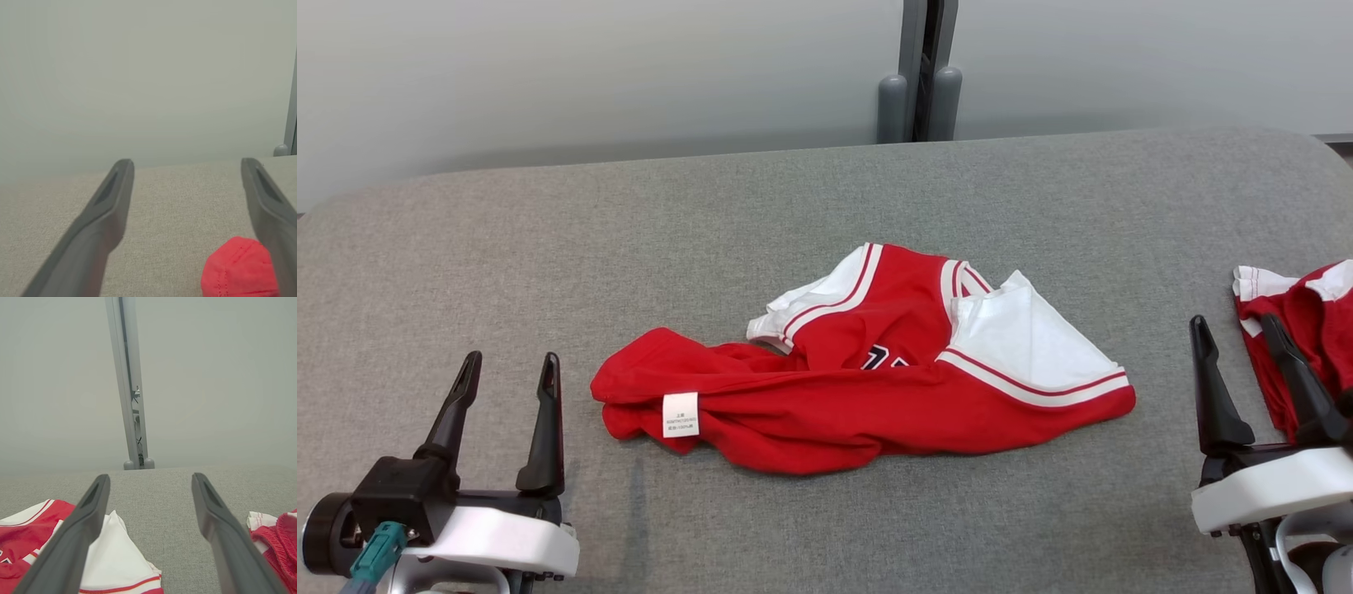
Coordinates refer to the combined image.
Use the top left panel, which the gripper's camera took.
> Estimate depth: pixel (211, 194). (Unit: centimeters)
about 36.5 cm
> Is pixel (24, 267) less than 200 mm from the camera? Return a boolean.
false
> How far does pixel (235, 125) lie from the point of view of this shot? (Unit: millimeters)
about 695 mm
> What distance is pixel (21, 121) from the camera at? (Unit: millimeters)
about 706 mm
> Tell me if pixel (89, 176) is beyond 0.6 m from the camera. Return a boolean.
false
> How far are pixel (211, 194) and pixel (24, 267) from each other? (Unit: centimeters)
about 23.2 cm
